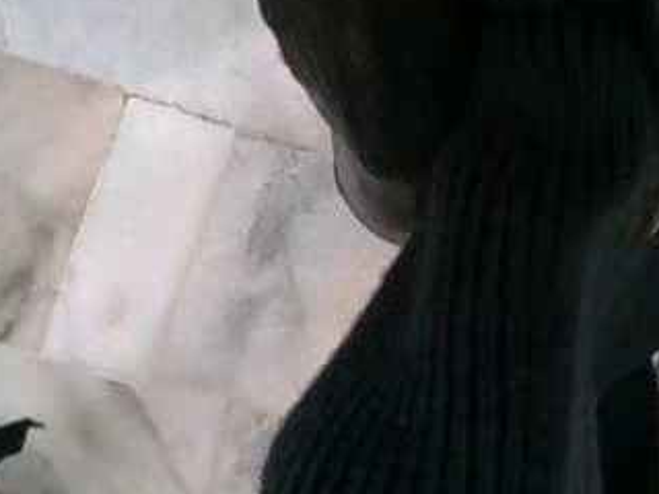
Is the spot at pixel (x=565, y=60) set back farther from the camera than the spot at pixel (x=116, y=318)? Yes or no?
Answer:
no
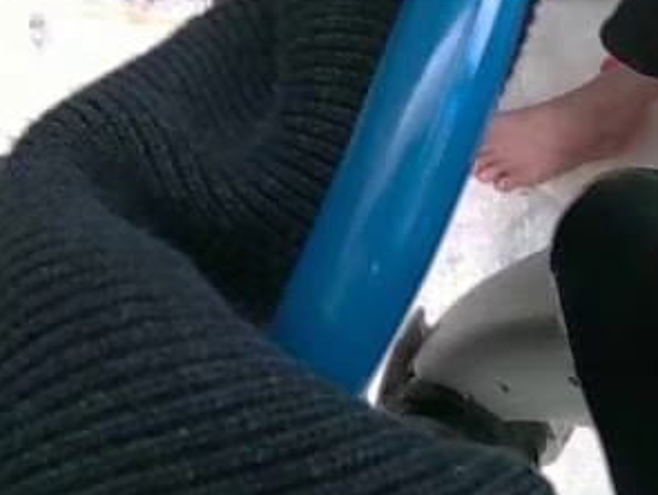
Is the spot at pixel (x=592, y=386) set back farther from the camera than the spot at pixel (x=92, y=230)? Yes or no?
Answer:
yes
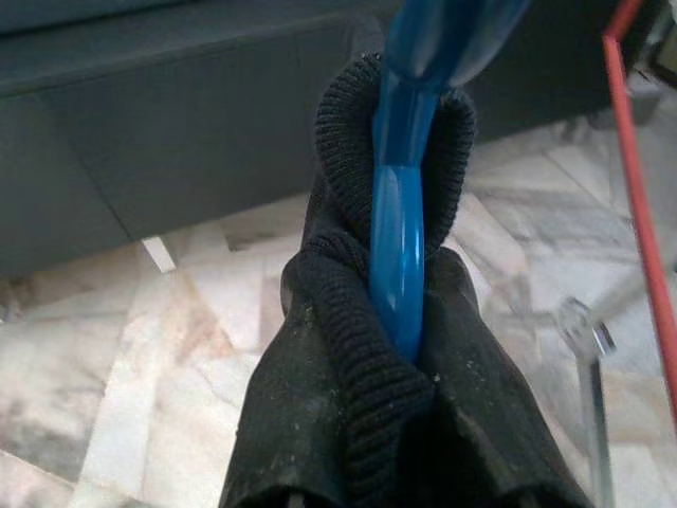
Is the spot at pixel (x=167, y=264) set back farther from the camera than the spot at pixel (x=577, y=337)? Yes or no?
Answer:
yes
